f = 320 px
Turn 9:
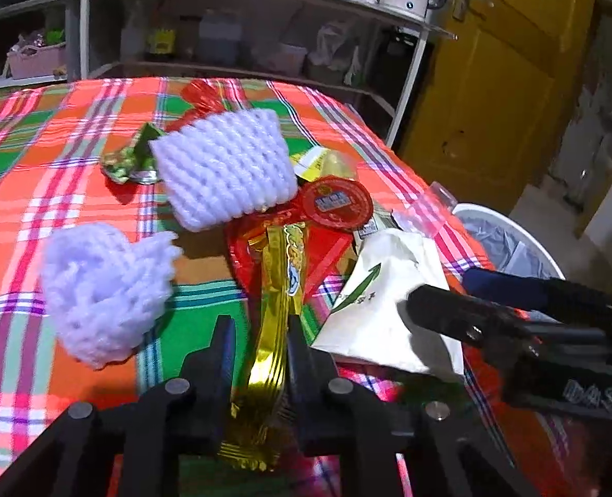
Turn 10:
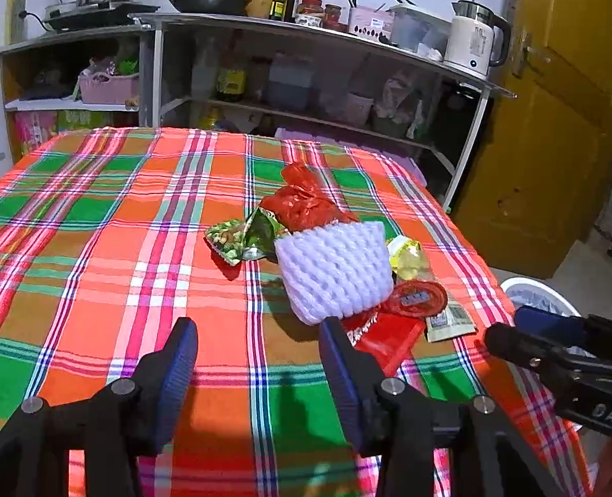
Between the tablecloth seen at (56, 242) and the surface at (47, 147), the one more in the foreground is the tablecloth seen at (56, 242).
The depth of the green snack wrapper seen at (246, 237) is 22.2 cm.
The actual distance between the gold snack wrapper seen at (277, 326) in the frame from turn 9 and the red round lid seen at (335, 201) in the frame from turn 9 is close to 10.4 cm.
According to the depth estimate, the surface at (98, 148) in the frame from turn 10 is 36.0 cm from the camera.
